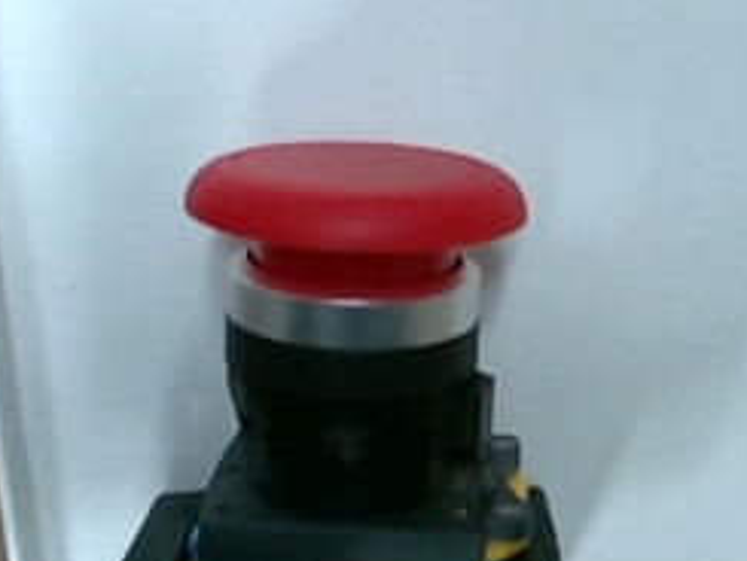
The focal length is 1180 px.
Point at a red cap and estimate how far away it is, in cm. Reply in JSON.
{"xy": [346, 217], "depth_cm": 12.3}
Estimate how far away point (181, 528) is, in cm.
14.6
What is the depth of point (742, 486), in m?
0.155
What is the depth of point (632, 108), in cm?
14.5
